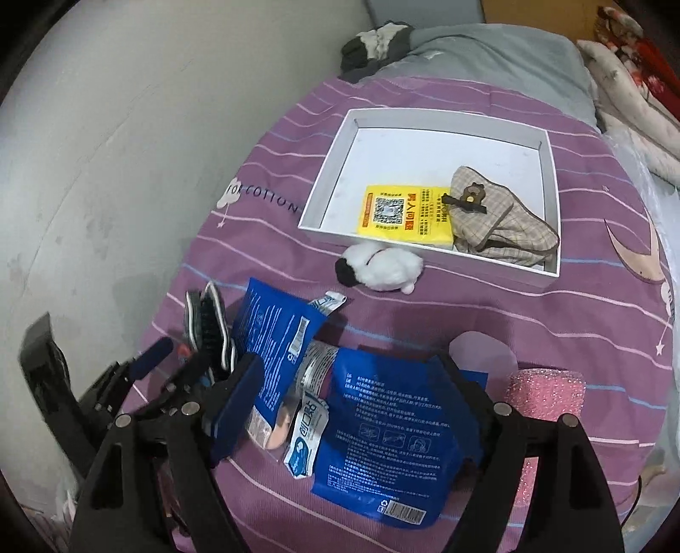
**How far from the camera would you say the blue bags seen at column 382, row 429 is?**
~5.6 inches

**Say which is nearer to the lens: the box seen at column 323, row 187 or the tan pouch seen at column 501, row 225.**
the tan pouch

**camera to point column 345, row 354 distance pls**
~6.6 inches

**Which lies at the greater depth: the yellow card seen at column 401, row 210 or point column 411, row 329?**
the yellow card seen at column 401, row 210

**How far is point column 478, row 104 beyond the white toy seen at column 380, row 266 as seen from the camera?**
~2.6 inches

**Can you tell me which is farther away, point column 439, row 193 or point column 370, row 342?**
point column 439, row 193

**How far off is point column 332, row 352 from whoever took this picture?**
~7.4 inches

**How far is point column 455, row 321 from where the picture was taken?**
~7.7 inches

